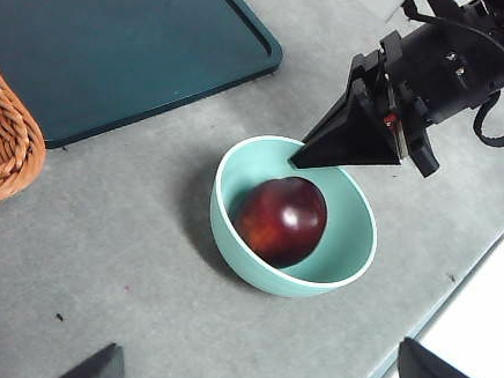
fingers to the red apple how far
Measure in cm. Use a full sentence.

Measured at the fingertips, my distance to the red apple is 22.3 cm.

Relative to my gripper, is the tray at [109, 41] on the left or the right? Use a full sentence.

The lateral correction needed for the tray at [109, 41] is to the left.

How far ahead, along the approach direction, is the tray at [109, 41] from the gripper fingers (cm)? Use a full sentence.

The forward offset of the tray at [109, 41] from the gripper's fingertips along the tool axis is 34.7 cm.

Please say distance from gripper finger tip until the bowl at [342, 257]. Measure in cm. Tell me briefly.

Distance from the fingertips to the bowl: 25.0 cm.

